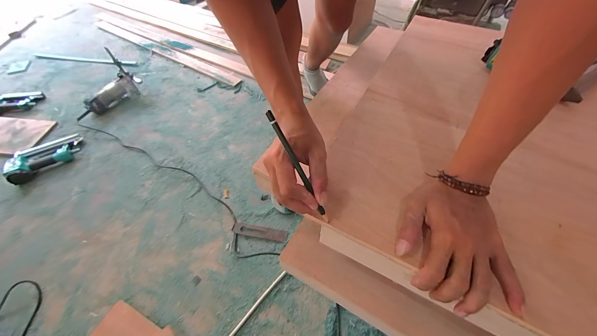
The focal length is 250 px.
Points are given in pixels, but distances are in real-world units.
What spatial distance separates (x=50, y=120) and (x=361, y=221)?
166.6cm

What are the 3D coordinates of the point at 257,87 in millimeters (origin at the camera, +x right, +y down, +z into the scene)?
(-219, -425, 1330)

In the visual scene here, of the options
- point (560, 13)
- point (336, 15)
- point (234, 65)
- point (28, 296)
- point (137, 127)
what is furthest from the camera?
point (234, 65)

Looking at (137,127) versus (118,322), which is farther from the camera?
(137,127)

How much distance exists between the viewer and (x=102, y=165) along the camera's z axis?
105.2cm

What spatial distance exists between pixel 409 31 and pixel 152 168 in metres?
1.011

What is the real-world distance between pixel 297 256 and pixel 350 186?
7.01 inches

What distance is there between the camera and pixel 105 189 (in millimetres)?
968

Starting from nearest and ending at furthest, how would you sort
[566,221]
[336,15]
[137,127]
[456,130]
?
[566,221] < [456,130] < [336,15] < [137,127]

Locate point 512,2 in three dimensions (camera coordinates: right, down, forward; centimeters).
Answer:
(107.5, -83.0, 126.0)

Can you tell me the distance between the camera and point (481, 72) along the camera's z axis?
544 millimetres

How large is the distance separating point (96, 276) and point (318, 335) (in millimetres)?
688

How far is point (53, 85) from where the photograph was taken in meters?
1.502

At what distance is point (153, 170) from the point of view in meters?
1.001

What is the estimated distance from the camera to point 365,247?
0.324 m

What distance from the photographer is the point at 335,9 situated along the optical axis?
632 mm

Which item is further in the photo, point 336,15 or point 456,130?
point 336,15

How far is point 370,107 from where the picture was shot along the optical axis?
0.475 m

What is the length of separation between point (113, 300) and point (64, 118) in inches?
42.96

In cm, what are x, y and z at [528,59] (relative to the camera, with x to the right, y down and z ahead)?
(19.7, -9.3, 21.5)

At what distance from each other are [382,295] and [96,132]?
1.418 meters

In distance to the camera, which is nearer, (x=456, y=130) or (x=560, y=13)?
(x=560, y=13)

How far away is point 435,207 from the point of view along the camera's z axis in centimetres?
30.1
